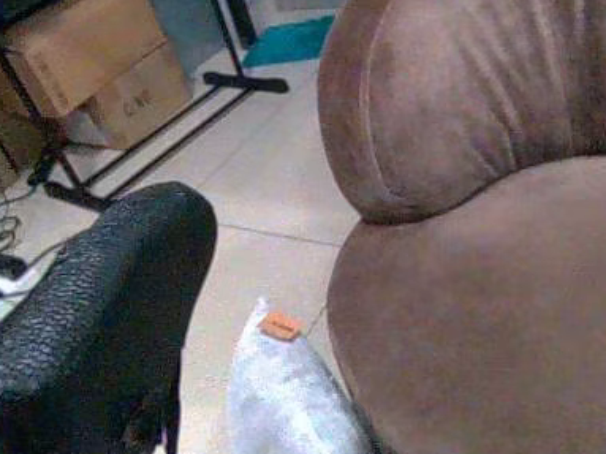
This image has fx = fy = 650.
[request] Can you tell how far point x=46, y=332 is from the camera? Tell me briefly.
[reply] The camera sees point x=46, y=332 at a depth of 66 millimeters.
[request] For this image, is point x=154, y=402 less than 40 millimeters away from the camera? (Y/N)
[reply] N
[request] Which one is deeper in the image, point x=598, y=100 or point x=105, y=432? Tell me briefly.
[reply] Of point x=105, y=432 and point x=598, y=100, the more remote from the camera is point x=598, y=100.
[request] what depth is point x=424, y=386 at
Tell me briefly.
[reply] The z-distance from the camera to point x=424, y=386 is 615 millimeters.
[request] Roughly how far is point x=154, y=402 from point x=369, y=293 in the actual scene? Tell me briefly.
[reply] The 3D distance between point x=154, y=402 and point x=369, y=293 comes to 660 millimeters.
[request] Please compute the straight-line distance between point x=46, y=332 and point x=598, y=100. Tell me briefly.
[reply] Going straight from point x=46, y=332 to point x=598, y=100 covers 822 millimeters.
